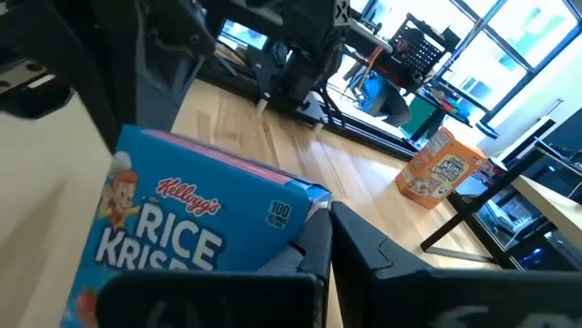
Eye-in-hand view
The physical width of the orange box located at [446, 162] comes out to 8 cm.
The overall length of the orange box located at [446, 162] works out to 12 cm.
